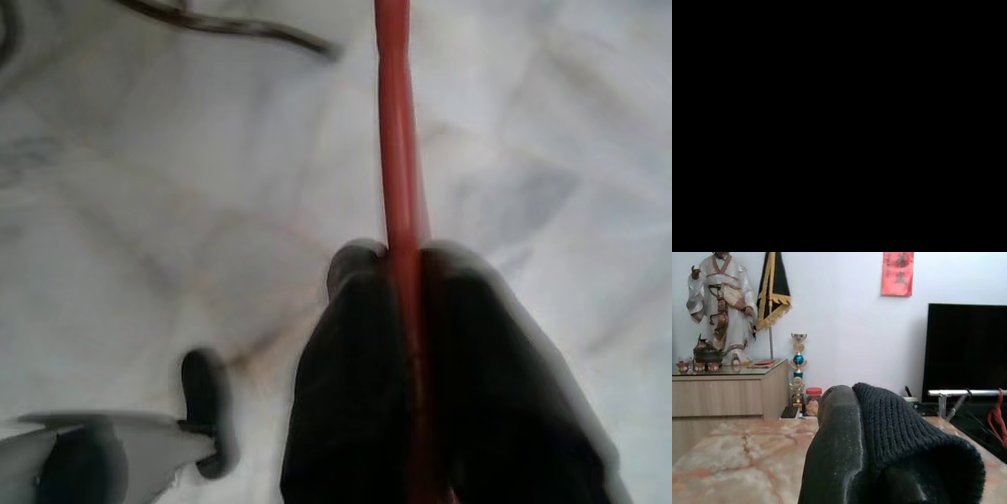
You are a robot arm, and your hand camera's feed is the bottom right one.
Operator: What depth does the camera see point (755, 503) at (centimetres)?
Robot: 44.4 cm
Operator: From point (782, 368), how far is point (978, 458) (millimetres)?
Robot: 1275 mm
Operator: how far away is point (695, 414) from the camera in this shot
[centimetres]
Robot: 95.0 cm
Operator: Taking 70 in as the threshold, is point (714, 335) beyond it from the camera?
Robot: no
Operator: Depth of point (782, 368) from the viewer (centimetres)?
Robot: 129.2 cm
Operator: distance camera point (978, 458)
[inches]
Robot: 2.7 in
